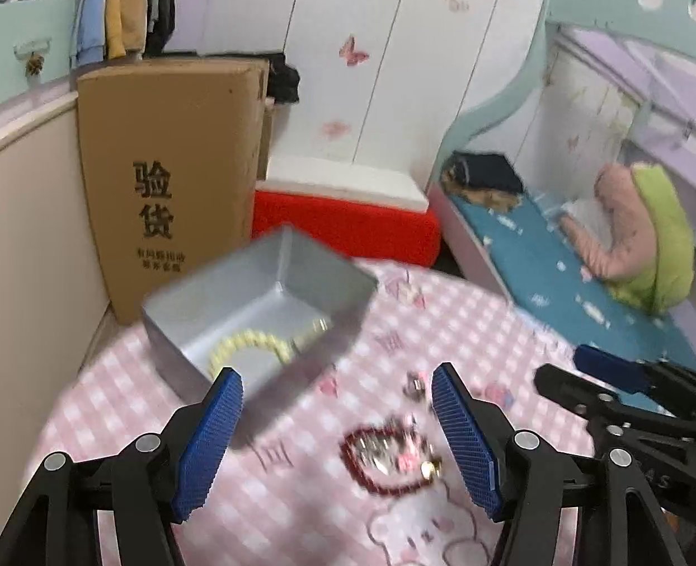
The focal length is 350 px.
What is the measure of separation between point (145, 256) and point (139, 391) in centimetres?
79.6

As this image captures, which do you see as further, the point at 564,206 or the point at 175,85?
the point at 564,206

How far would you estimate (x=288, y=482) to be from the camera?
0.625 feet

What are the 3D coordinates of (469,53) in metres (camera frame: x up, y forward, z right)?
(0.994, 1.193, 0.537)

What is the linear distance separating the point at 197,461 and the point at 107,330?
120.8cm

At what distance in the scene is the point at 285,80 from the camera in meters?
1.034

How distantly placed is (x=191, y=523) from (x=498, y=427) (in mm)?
183

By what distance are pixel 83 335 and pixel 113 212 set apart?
1.266ft

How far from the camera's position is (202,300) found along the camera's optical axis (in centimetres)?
23.6

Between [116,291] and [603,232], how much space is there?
190.6 cm

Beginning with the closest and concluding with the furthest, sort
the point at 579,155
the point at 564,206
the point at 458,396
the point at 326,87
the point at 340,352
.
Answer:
the point at 458,396, the point at 340,352, the point at 326,87, the point at 564,206, the point at 579,155

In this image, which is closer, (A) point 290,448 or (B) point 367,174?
(A) point 290,448

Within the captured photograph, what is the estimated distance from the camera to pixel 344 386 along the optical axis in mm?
258

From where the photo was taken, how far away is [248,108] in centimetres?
67.6

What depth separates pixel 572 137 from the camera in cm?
145.4

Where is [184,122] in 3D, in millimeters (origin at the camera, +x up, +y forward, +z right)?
(354, 641, -354)

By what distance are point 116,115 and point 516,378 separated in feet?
2.921

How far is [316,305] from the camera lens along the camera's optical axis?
311mm

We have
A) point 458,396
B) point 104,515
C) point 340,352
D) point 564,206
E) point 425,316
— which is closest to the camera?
point 458,396

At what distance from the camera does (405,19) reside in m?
1.088

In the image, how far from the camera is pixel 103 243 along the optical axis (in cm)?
81.3

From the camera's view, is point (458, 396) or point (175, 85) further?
point (175, 85)

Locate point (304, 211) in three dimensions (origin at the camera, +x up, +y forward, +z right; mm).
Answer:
(261, 1237, -159)
